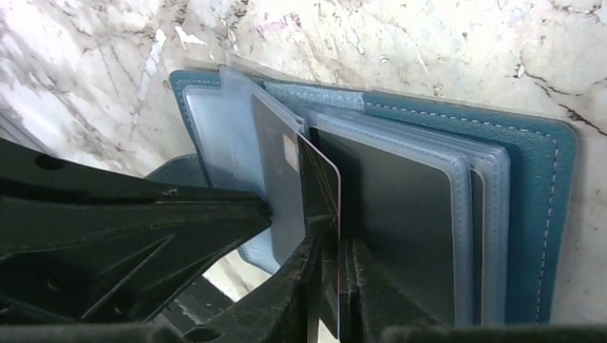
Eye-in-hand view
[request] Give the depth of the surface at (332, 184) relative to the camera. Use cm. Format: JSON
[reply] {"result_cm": 14.0}
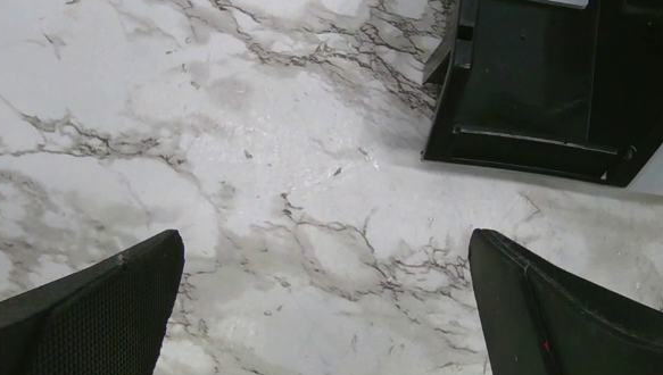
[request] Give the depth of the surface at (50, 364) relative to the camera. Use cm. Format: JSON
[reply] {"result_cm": 8.4}
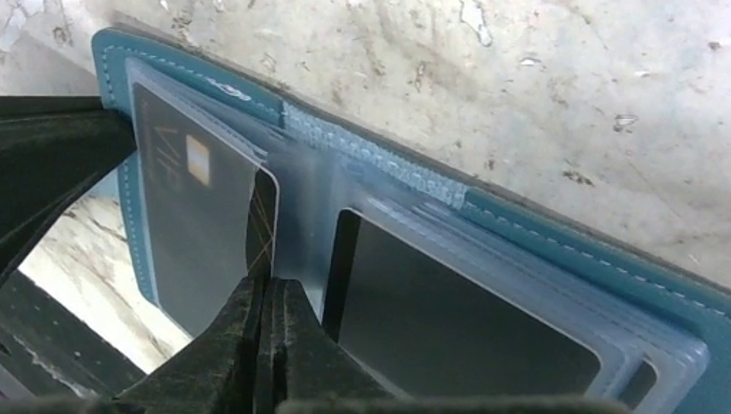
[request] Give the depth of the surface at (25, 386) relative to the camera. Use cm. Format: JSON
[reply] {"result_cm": 37.2}
